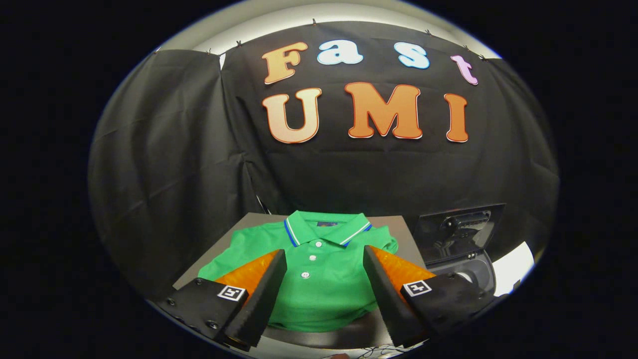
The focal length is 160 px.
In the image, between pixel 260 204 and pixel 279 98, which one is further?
pixel 260 204

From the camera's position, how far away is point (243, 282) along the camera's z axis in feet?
0.261

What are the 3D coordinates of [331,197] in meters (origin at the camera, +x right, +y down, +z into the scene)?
(0.049, 0.073, 0.960)

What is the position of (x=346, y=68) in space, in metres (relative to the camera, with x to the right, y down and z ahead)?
(0.121, -0.704, 0.623)

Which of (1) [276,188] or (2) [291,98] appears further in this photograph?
(1) [276,188]

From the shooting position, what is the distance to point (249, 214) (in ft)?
1.318

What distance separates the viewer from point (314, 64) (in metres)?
0.638

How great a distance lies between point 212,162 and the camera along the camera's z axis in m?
0.724

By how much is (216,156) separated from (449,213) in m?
1.036

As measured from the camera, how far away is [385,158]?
0.791 m

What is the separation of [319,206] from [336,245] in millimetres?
775

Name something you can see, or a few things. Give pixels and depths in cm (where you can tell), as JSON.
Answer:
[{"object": "washing machine", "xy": [471, 271]}, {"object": "folded green polo shirt", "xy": [319, 279]}, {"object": "dark table", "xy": [398, 234], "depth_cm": 28.7}]

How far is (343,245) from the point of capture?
240 mm

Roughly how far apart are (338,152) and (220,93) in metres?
0.824

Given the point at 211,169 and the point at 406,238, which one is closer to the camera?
the point at 406,238

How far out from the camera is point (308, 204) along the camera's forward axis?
103.5 centimetres

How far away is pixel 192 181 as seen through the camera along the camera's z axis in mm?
612

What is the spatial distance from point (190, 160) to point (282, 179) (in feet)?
1.874
